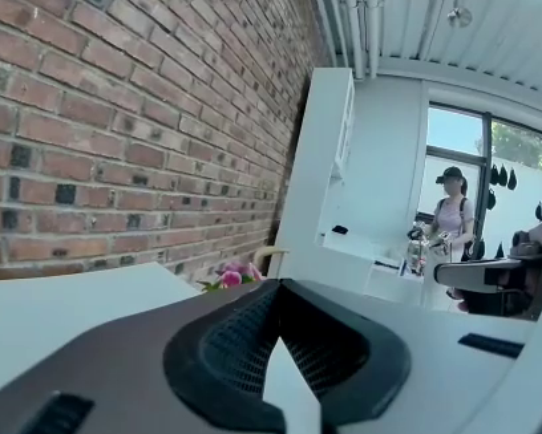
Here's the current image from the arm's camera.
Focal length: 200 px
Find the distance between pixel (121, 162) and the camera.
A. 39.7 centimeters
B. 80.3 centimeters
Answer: A
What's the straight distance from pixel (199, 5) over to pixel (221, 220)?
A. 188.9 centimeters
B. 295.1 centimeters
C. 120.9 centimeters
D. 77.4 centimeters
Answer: D
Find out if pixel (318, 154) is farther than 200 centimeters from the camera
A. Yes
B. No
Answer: B
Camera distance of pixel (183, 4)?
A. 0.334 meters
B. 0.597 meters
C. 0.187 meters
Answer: A
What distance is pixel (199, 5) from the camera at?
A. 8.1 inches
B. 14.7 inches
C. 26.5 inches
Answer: B
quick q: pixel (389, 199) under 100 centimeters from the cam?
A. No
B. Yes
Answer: A
